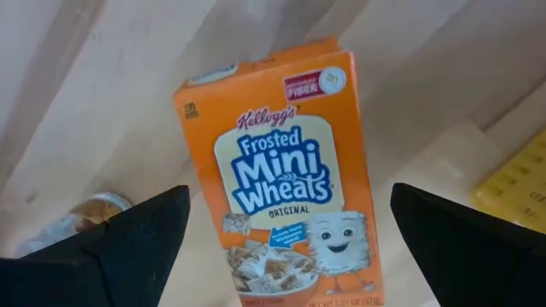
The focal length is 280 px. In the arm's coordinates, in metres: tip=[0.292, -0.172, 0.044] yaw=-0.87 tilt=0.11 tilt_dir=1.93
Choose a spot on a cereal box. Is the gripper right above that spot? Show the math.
Cereal box: pixel (286, 170)
Where the gripper would land: (298, 187)
Offset right in the picture: about -0.006 m
Offset up in the picture: about 0.007 m
Picture right, in the arm's axes = (cos(yaw), sin(yaw)) = (cos(-0.87), sin(-0.87)) = (0.645, -0.764)
Picture up, in the arm's axes = (-sin(yaw), cos(yaw)) = (0.764, 0.645)
Move = offset right * picture right + offset up * picture up = -0.006 * (0.645, -0.764) + 0.007 * (0.764, 0.645) = (0.001, 0.009) m
New position = tip + move = (0.292, -0.172) + (0.001, 0.009) = (0.293, -0.163) m
Distance to move = sqrt(0.001^2 + 0.009^2) = 0.009 m
Lined up (within 0.02 m)? 0.009 < 0.02, so yes
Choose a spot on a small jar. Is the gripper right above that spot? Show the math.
Small jar: pixel (81, 217)
Where the gripper would land: (298, 187)
Offset right in the picture: about -0.125 m
Offset up in the picture: about -0.035 m
Picture right, in the arm's axes = (cos(yaw), sin(yaw)) = (cos(-0.87), sin(-0.87)) = (0.645, -0.764)
Picture up, in the arm's axes = (-sin(yaw), cos(yaw)) = (0.764, 0.645)
Move = offset right * picture right + offset up * picture up = -0.125 * (0.645, -0.764) + (-0.035) * (0.764, 0.645) = (-0.107, 0.073) m
New position = tip + move = (0.292, -0.172) + (-0.107, 0.073) = (0.185, -0.099) m
Distance to move = sqrt((-0.107)^2 + 0.073^2) = 0.130 m
Lined up (within 0.02 m)? 0.130 >= 0.02, so no
